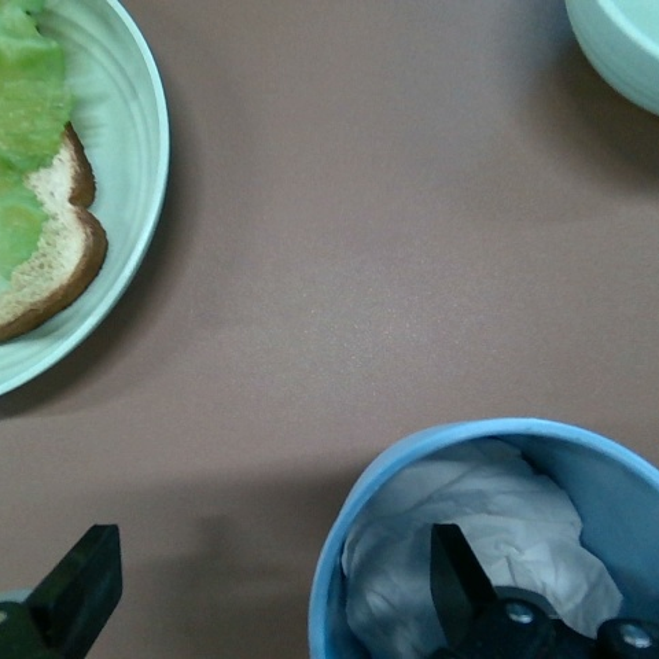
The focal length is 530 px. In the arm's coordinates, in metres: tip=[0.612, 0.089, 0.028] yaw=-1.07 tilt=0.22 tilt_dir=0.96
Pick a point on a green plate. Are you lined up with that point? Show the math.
Green plate: at (121, 120)
Spot straight below the gripper: (293, 509)
Gap right in the image ≈ -0.072 m
Gap up in the image ≈ 0.160 m
Image right, in the arm's axes = (cos(yaw), sin(yaw)) = (cos(-1.07), sin(-1.07)) = (0.480, -0.877)
Image up, in the arm's axes = (-sin(yaw), cos(yaw)) = (0.877, 0.480)
Move = gap right × image right + gap up × image up = -0.072 × (0.480, -0.877) + 0.160 × (0.877, 0.480) = (0.106, 0.140) m
Goal = tip + move = (0.612, 0.089) + (0.106, 0.140) = (0.718, 0.229) m
Length of the move = √(0.106² + 0.140²) = 0.176 m
Lined up (within 0.02 m)? 0.176 ≥ 0.02, so no
